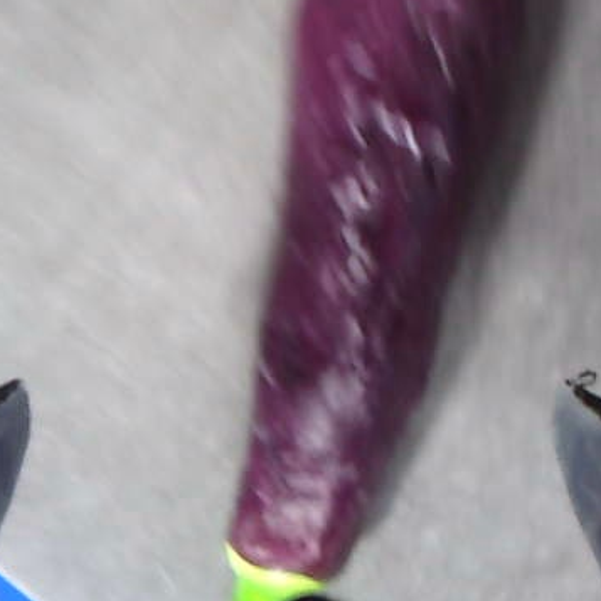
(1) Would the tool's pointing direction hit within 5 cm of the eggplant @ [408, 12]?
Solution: No.
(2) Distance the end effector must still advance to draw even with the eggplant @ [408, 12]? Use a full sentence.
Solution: The forward offset of the eggplant @ [408, 12] from the gripper's fingertips along the gripper's pointing direction is 2.6 cm.
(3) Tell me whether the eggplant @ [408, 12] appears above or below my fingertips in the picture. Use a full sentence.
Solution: The eggplant @ [408, 12] appears above the fingertips in the picture.
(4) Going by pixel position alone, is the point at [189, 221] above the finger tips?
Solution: Yes.
